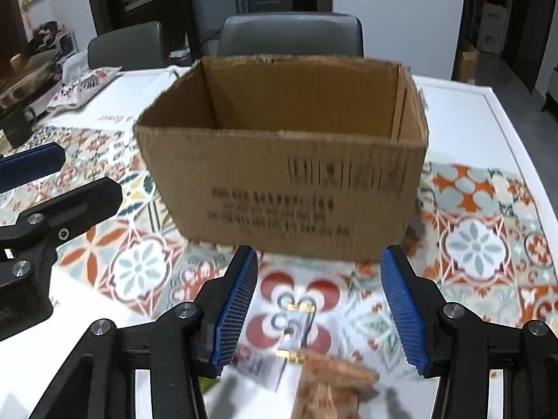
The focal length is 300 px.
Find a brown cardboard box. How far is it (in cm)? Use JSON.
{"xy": [285, 154], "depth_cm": 20.5}
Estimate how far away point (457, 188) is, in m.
0.368
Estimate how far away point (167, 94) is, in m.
0.261
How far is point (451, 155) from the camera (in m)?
0.418
